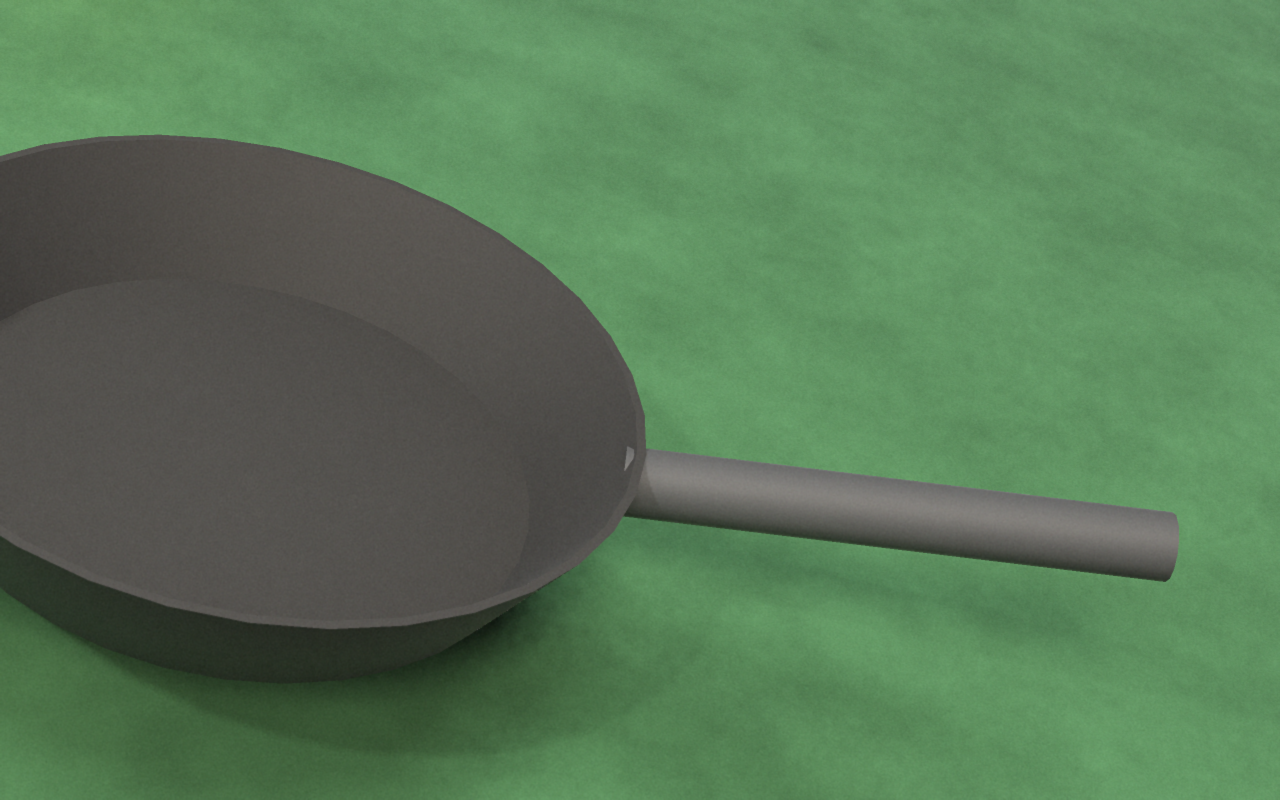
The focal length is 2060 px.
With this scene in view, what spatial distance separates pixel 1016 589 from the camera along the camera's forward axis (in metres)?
0.714

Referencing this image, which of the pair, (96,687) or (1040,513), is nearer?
(96,687)

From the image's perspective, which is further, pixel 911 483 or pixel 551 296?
pixel 551 296

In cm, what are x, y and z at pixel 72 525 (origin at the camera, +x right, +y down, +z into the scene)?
(-16.5, 3.6, 59.6)

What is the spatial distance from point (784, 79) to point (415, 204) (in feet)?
1.056

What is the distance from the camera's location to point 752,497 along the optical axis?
0.631 m

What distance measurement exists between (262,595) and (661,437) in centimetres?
17.9

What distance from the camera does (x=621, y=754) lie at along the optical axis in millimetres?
593

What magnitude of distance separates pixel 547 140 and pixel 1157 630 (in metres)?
0.329

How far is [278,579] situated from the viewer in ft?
1.980

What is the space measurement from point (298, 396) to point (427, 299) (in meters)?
0.066

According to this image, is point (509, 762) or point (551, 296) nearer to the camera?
point (509, 762)

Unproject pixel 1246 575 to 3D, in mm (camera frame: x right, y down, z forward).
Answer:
(225, 65, 764)

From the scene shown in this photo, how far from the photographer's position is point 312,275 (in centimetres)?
72.0

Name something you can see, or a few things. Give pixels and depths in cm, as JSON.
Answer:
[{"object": "pan", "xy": [360, 423], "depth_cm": 67.4}]

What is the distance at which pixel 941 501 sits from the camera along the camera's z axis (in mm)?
633

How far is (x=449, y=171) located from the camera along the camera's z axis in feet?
2.717

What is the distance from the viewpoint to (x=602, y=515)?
2.015ft
